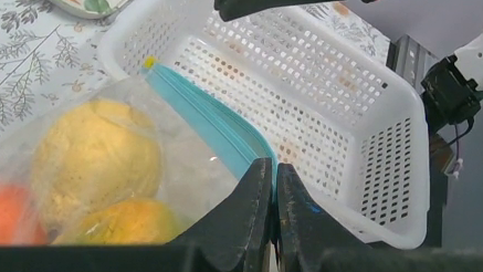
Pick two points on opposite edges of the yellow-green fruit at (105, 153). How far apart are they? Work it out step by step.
Real size ≈ 6.9 cm
Edges: (31, 179), (154, 137)
Apparent size = sqrt((154 - 31)^2 + (179 - 137)^2) = 130 px
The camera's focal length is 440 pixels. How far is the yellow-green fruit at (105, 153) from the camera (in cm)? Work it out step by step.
Depth = focal length * real size / apparent size = 440 * 6.9 / 130 = 23.4 cm
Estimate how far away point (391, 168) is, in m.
0.51
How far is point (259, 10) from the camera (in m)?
0.23
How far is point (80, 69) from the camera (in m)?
0.46
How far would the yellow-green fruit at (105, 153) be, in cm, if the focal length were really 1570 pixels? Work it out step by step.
Depth = focal length * real size / apparent size = 1570 * 6.9 / 130 = 83.3 cm
